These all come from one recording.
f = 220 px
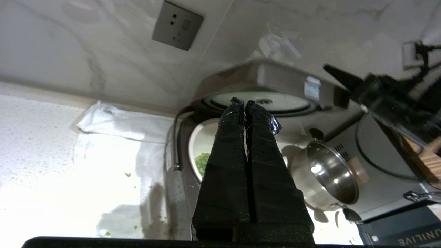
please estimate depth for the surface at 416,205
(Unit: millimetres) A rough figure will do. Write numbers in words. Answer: Six hundred ninety-nine millimetres
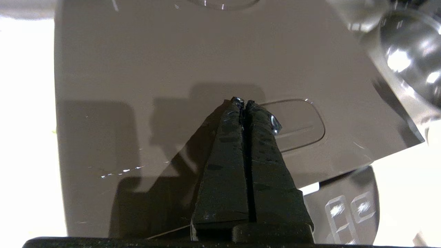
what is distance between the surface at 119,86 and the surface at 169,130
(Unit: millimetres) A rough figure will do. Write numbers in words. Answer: Fifty-six millimetres
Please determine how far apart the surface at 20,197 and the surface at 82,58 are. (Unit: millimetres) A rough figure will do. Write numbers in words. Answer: Two hundred forty-nine millimetres
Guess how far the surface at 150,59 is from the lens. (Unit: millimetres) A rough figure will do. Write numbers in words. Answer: One hundred ninety-seven millimetres
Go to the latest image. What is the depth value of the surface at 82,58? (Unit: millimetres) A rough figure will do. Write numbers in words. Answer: One hundred eighty-two millimetres
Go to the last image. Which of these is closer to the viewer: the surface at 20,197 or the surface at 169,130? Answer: The surface at 169,130
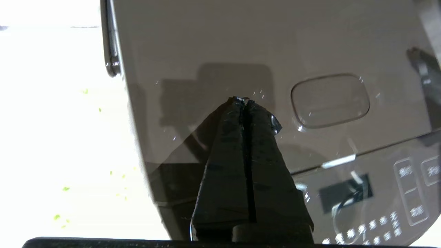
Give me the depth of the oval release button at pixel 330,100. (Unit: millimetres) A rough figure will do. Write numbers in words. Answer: One hundred seventy-one millimetres
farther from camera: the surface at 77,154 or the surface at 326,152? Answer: The surface at 77,154
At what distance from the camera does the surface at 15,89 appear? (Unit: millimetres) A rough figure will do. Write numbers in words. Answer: Three hundred nine millimetres
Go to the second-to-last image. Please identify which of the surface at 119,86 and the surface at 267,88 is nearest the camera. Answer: The surface at 119,86
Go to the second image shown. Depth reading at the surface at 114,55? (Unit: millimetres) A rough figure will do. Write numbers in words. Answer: One hundred ninety-one millimetres
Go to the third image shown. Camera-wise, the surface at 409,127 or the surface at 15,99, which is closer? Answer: The surface at 409,127
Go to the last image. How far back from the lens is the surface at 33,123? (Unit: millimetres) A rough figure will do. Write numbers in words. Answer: Three hundred three millimetres
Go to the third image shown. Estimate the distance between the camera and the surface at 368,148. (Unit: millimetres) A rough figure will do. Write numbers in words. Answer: One hundred seventy-one millimetres
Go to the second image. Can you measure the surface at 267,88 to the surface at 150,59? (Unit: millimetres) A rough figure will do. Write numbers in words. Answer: One hundred nine millimetres
